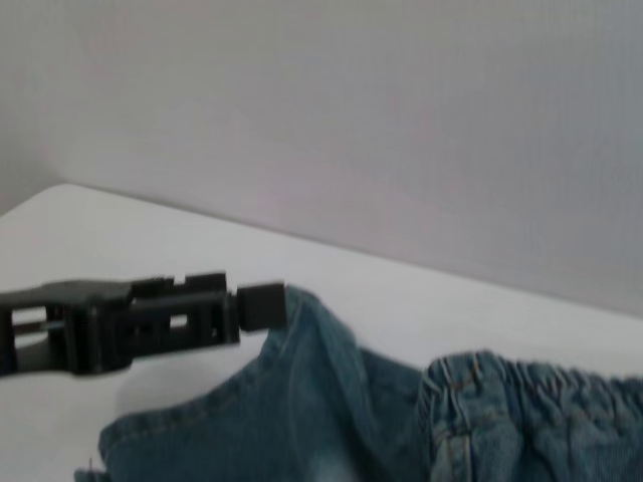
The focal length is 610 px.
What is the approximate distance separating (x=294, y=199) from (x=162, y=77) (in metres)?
0.137

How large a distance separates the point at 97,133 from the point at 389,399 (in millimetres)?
396

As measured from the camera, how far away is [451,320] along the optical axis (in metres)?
0.382

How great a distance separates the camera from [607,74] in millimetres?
275

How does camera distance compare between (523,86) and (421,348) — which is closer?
(523,86)

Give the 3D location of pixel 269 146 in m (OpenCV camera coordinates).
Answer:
(-0.043, -0.070, 0.445)

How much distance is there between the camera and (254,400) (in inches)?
13.61

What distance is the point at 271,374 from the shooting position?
0.356 metres

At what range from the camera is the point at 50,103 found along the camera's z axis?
590mm

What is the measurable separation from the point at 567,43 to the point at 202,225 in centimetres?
35.4

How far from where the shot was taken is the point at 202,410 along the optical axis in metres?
0.346

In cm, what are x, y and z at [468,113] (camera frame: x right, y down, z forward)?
(7.6, -6.9, 33.0)

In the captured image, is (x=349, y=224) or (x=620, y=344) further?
(x=349, y=224)

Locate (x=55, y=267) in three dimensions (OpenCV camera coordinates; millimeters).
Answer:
(-240, 22, 540)

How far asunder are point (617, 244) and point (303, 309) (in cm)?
17.5

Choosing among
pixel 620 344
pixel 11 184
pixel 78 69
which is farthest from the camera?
pixel 11 184

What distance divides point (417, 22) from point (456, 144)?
0.071 meters

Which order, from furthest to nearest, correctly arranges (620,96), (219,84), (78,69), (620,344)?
(78,69)
(219,84)
(620,344)
(620,96)

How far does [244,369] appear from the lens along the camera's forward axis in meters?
0.366

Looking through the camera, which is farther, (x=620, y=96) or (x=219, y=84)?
(x=219, y=84)

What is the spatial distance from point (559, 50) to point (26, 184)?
676mm

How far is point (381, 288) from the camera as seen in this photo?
16.56 inches

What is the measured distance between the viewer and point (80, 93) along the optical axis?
0.550m
